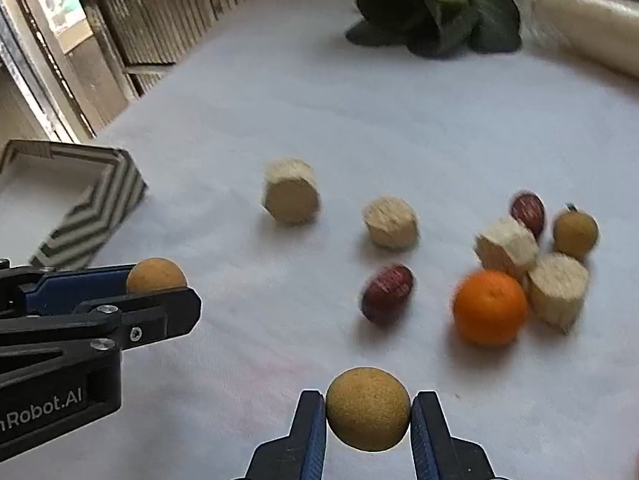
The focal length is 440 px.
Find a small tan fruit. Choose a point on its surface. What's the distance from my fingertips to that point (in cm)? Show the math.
Where the fingertips would meet: at (363, 416), depth ~ 12.9 cm
Small tan fruit: at (365, 404), depth ~ 11.7 cm
Forward = object depth - fingertip depth = 11.7 - 12.9 = -1.2 cm
Right of the fingertips ~ 0.1 cm
Down from the fingertips ~ -0.7 cm
Distance = sqrt(forward**2 + right**2 + down**2) = sqrt((-1.2)**2 + 0.1**2 + (-0.7)**2) = 1.4 cm
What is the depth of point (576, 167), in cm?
23.6
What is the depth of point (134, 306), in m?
0.138
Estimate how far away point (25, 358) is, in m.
0.079
